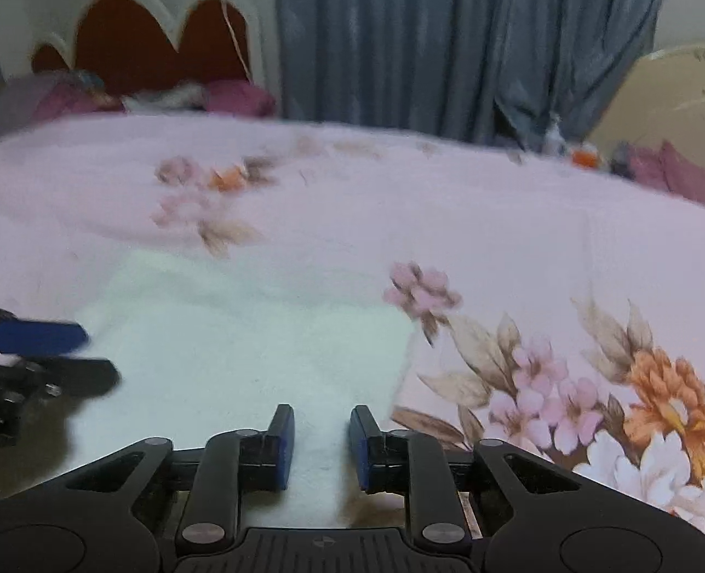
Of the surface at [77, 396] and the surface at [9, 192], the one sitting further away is the surface at [9, 192].
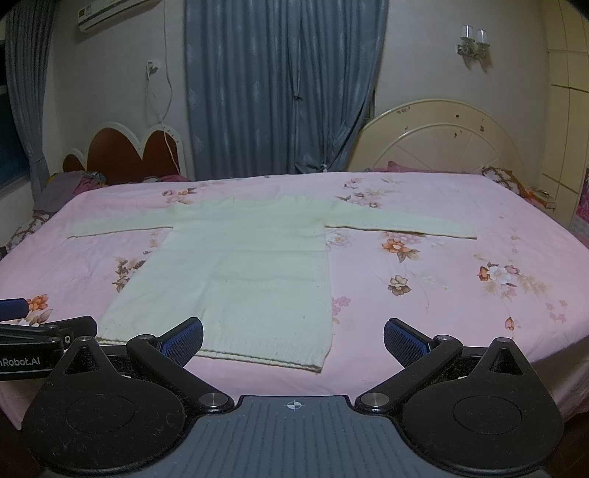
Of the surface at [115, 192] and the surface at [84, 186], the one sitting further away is the surface at [84, 186].
